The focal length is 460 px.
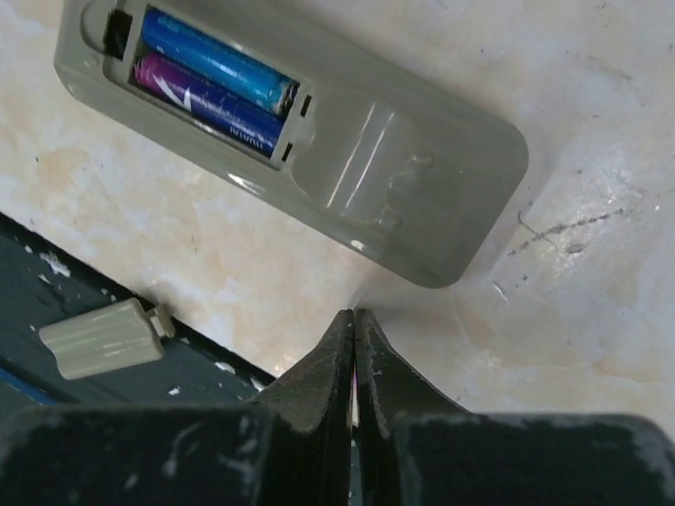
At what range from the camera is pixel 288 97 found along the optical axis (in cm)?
11.8

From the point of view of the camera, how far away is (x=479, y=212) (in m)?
0.113

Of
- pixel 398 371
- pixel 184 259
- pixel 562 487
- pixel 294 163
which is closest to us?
pixel 562 487

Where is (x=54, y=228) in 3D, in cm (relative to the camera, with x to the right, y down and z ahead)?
(-10.5, -0.9, 17.5)

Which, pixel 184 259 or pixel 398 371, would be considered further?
pixel 184 259

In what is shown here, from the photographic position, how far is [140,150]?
0.156 m

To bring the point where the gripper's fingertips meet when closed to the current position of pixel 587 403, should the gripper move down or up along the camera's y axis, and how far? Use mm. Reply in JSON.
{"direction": "down", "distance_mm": 26}

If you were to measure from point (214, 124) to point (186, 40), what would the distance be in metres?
0.021

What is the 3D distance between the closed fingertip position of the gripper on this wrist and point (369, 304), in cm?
0.7

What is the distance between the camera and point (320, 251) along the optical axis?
148 mm

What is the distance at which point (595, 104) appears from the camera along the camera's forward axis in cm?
11.4

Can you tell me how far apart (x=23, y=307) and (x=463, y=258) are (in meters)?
0.174

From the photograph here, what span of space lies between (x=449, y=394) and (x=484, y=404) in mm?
12

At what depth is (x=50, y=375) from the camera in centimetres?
19.5

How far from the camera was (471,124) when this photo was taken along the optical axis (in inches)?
4.41

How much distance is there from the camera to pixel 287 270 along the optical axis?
154mm

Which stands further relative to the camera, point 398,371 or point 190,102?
point 190,102

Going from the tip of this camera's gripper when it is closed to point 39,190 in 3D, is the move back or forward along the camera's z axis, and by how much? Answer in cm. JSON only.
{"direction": "forward", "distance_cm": 2.3}

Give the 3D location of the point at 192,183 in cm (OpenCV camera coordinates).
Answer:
(-4.8, -2.3, 15.4)

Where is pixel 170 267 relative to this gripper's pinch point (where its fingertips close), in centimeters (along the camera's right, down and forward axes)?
(-6.5, -1.6, 1.7)

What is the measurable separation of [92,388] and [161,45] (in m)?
0.141

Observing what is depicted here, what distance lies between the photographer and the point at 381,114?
112mm

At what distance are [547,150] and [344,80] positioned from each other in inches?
2.29

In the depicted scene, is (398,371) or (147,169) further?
(147,169)

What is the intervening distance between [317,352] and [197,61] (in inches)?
3.13

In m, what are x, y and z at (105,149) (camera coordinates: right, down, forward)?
(-0.078, -0.035, 0.159)

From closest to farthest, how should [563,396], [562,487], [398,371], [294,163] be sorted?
[562,487]
[398,371]
[294,163]
[563,396]
